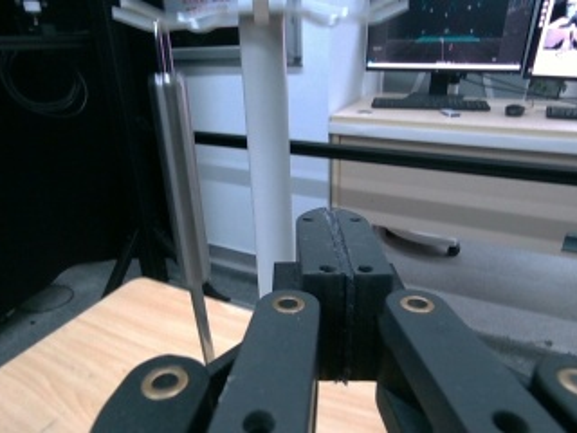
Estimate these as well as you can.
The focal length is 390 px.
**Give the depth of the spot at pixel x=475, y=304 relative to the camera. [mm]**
1549

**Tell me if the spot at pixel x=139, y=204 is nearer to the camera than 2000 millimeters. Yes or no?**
yes

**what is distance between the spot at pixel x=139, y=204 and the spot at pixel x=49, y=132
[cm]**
40.1

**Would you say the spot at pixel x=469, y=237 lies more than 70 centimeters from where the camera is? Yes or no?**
yes

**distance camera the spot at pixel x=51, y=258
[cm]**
155.8

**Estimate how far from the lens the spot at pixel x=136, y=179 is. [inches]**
60.4

